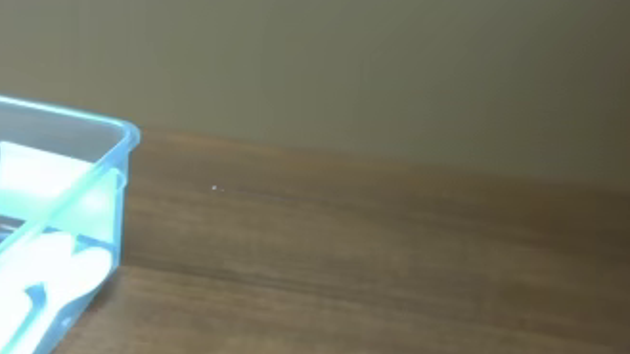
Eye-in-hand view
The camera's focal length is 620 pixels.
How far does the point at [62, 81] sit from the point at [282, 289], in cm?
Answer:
34 cm
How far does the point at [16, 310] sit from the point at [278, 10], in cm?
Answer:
37 cm
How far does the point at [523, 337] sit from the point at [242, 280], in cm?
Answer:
19 cm
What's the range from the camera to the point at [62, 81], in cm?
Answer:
60 cm
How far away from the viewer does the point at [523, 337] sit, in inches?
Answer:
17 in
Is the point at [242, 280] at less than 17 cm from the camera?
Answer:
no
